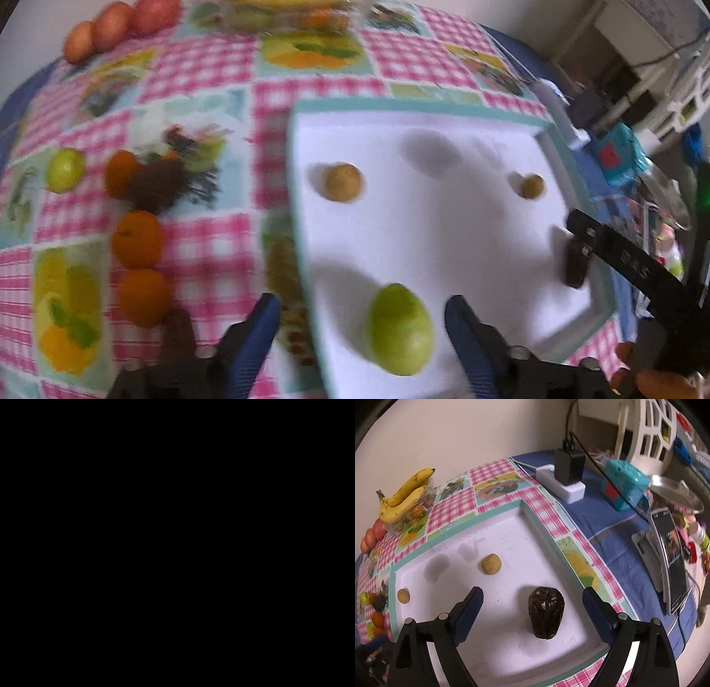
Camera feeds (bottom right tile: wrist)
Along the viewing direction, how far away is the bench at (617, 523)? Use cm. Roughly is fine. Just the number. Answer: 20
Along the viewing direction, how far away is the spot at (504, 496)? Use cm. Roughly is fine. Just the number. Answer: 24
Along the viewing direction, how far away is the spot at (493, 656)? Use cm. Roughly is fine. Just the number. Answer: 12
Along the viewing direction, how far away is the spot at (434, 553)? Use cm. Roughly is fine. Just the number. Answer: 19
Along the viewing direction, how far away is the spot at (451, 529)? Use cm. Roughly is fine. Just the number. Answer: 18
Along the viewing direction, how far away is the spot at (598, 511)? Use cm. Roughly is fine. Just the number. Answer: 22
